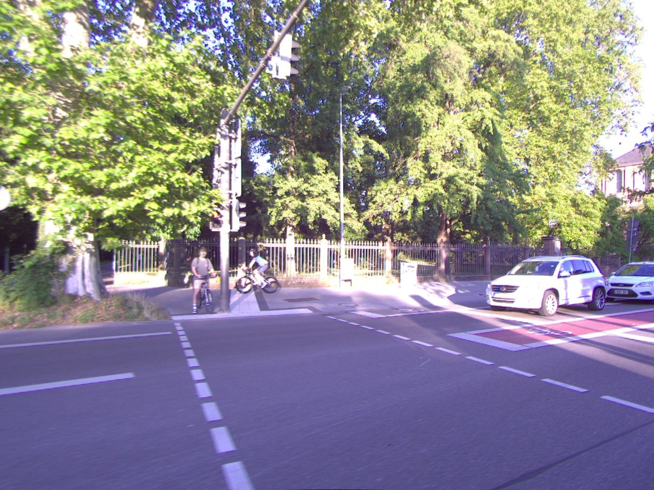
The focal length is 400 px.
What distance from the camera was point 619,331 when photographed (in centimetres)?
806

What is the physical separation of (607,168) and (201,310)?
64376 millimetres

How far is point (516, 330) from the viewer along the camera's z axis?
8225 millimetres

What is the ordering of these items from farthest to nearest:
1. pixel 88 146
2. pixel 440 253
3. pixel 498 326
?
pixel 440 253
pixel 88 146
pixel 498 326

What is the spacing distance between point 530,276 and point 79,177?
38.0 ft

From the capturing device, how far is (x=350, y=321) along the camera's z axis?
382 inches

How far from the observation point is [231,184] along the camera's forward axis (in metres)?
12.0

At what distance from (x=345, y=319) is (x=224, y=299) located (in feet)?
12.7

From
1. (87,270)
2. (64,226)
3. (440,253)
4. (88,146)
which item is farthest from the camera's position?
(440,253)

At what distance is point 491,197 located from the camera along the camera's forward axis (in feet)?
71.6

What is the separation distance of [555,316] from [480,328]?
3.03 meters

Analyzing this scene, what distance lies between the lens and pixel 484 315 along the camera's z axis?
10468 millimetres

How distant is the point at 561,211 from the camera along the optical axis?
27343mm

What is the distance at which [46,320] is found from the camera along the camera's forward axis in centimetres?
919

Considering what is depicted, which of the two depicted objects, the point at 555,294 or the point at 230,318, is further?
the point at 555,294

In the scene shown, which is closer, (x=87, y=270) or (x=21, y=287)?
(x=21, y=287)

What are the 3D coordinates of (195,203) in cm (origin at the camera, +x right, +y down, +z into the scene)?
(-343, -105, 1064)

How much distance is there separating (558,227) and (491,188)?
8112mm

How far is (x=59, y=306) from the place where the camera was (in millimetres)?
9738

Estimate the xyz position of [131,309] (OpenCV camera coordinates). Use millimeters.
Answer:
(-4914, 1571, 10281)

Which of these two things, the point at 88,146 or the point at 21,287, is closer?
the point at 21,287

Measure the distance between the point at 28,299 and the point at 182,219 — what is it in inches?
169

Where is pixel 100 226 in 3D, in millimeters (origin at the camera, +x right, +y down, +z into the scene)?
(-6548, -504, 11856)
